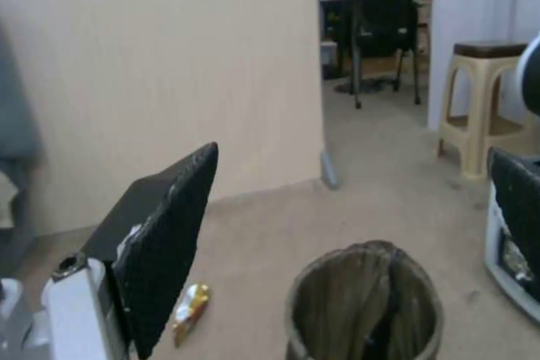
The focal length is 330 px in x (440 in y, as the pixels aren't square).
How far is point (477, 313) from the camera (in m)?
0.879
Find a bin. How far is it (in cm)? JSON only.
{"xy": [363, 309], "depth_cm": 66.5}
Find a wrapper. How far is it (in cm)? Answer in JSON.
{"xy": [189, 311], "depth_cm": 90.2}
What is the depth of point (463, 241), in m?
1.145
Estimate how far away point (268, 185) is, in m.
1.560
